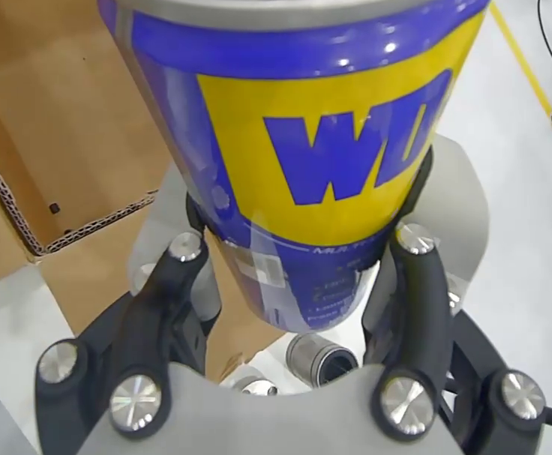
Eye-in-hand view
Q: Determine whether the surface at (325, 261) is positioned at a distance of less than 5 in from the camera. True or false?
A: True.
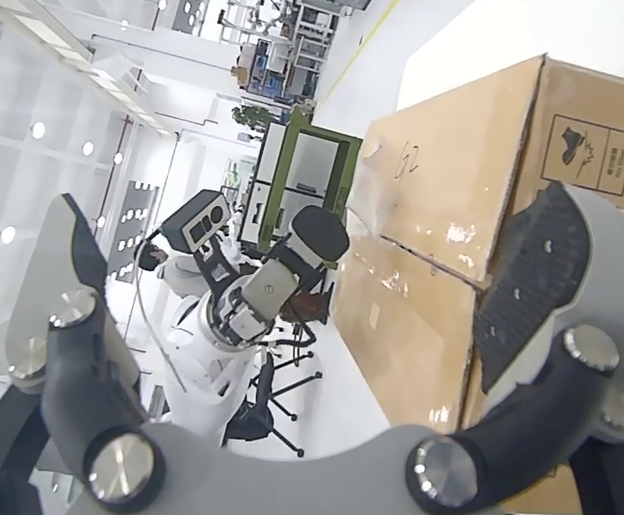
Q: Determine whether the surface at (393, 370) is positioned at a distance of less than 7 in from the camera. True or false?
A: False.
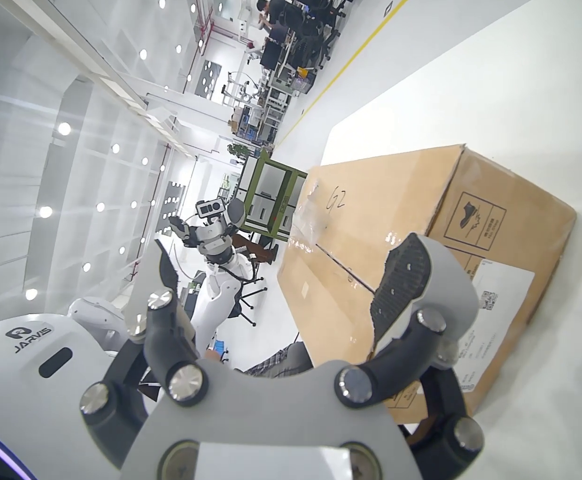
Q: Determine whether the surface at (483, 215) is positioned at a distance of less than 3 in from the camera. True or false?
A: False.
